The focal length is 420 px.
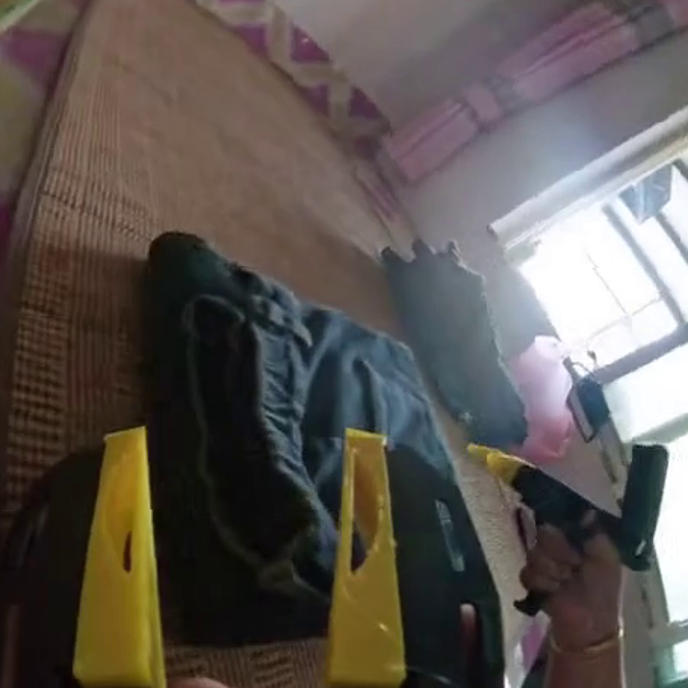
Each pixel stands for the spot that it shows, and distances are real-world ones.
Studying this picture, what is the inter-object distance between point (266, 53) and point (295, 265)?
1.454 m

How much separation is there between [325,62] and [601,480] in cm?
186.8

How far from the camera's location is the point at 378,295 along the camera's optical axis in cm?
74.4

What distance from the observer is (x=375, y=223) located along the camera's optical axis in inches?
44.17

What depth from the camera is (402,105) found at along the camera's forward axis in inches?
74.27

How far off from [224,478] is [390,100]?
2.057 m

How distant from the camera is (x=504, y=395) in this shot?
0.789m

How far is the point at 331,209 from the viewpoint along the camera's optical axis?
32.24 inches

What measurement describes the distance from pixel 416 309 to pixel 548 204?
3.969 ft

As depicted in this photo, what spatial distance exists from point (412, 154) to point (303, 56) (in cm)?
59.8

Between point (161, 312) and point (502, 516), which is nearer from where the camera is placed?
point (161, 312)

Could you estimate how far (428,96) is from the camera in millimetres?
1889

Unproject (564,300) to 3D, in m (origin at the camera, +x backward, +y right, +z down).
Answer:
(-1.649, 0.892, -0.199)

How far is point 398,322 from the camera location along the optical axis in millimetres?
753

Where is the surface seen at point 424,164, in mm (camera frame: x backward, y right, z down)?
(-1810, 364, -780)

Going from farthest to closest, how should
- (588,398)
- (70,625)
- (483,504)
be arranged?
(588,398) → (483,504) → (70,625)

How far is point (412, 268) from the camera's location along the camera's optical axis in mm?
843

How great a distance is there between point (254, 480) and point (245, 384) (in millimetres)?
50

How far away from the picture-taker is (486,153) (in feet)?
5.697

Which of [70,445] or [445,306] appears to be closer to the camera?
[70,445]

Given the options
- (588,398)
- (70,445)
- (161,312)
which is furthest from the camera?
(588,398)

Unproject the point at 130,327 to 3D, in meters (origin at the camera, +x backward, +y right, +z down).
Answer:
(-0.237, -0.127, -0.013)

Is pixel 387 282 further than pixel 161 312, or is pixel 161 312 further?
pixel 387 282
